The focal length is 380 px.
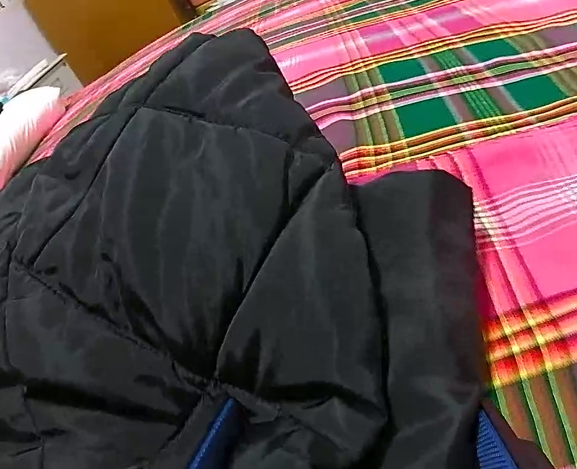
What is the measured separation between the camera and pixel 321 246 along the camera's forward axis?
0.373 feet

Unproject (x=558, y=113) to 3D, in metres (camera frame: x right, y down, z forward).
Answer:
(0.151, -0.080, 0.174)

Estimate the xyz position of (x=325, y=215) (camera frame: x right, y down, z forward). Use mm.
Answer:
(11, -6, 119)

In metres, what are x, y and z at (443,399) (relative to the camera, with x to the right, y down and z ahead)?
(0.042, 0.045, 0.091)

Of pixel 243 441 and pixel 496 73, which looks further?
pixel 496 73

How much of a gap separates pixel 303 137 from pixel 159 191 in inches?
2.12

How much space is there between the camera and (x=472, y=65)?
240 millimetres

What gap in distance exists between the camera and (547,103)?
184 mm

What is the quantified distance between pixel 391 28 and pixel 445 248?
1.055 feet

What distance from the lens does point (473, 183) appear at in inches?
6.71

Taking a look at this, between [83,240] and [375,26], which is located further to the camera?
[375,26]

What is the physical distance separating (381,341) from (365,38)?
1.124 ft

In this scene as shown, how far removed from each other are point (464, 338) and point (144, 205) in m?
0.115

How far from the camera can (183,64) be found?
0.497 feet

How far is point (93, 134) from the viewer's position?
152mm

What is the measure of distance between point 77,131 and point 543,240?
0.710 ft

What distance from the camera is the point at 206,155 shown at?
0.132 meters

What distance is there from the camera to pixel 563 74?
0.193 metres

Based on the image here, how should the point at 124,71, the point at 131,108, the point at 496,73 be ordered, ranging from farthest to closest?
the point at 124,71
the point at 496,73
the point at 131,108

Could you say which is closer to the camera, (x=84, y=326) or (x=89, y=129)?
(x=84, y=326)

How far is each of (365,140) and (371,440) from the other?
0.183m

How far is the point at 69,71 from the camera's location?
1.458 meters

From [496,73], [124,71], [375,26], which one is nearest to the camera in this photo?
[496,73]
